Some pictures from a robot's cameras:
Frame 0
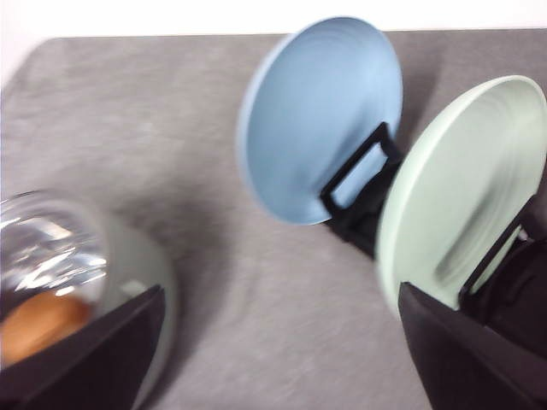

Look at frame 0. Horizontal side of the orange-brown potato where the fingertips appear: right
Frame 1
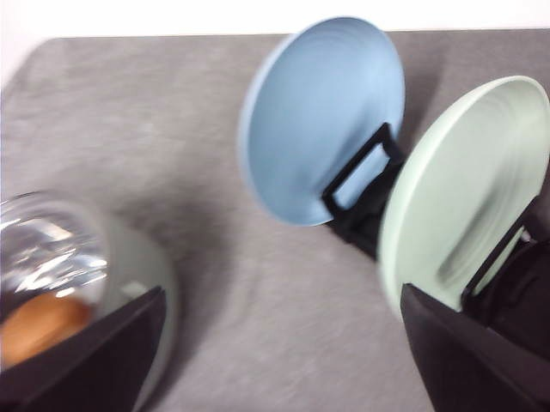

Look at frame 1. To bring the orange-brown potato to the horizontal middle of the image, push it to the right.
